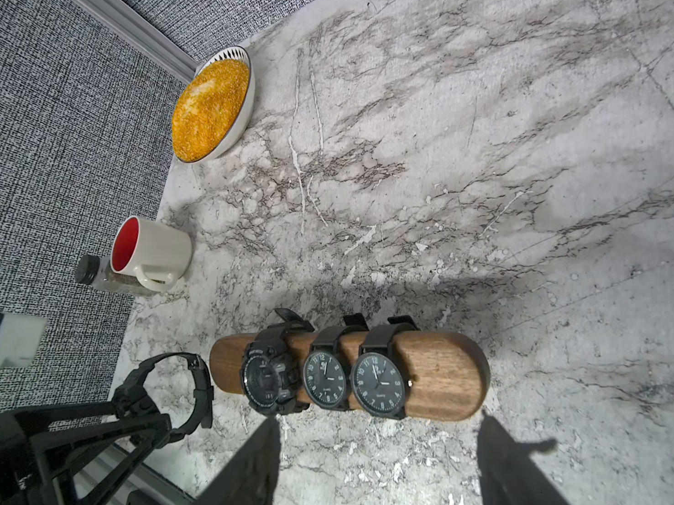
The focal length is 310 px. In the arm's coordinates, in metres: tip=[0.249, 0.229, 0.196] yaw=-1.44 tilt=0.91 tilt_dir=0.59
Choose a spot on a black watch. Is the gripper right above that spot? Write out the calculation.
Black watch: pixel (379, 374)
Going straight down, the gripper lands at: (468, 408)
Offset right in the image ~ -0.054 m
Offset up in the image ~ 0.017 m
Image right, in the arm's axes = (cos(yaw), sin(yaw)) = (cos(-1.44), sin(-1.44)) = (0.130, -0.991)
Image up, in the arm's axes = (-sin(yaw), cos(yaw)) = (0.991, 0.130)
Move = offset right * image right + offset up * image up = -0.054 * (0.130, -0.991) + 0.017 * (0.991, 0.130) = (0.010, 0.056) m
New position = tip + move = (0.249, 0.229) + (0.010, 0.056) = (0.259, 0.285) m
Length of the move = sqrt(0.010**2 + 0.056**2) = 0.057 m
Lined up (within 0.02 m)? 0.057 >= 0.02, so no
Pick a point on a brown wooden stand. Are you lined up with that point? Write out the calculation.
Brown wooden stand: pixel (443, 359)
Going straight down, the gripper lands at: (468, 408)
Offset right in the image ~ -0.012 m
Offset up in the image ~ 0.026 m
Image right, in the arm's axes = (cos(yaw), sin(yaw)) = (cos(-1.44), sin(-1.44)) = (0.130, -0.991)
Image up, in the arm's axes = (-sin(yaw), cos(yaw)) = (0.991, 0.130)
Move = offset right * image right + offset up * image up = -0.012 * (0.130, -0.991) + 0.026 * (0.991, 0.130) = (0.024, 0.015) m
New position = tip + move = (0.249, 0.229) + (0.024, 0.015) = (0.273, 0.244) m
Length of the move = sqrt(0.024**2 + 0.015**2) = 0.028 m
Lined up (within 0.02 m)? 0.028 >= 0.02, so no
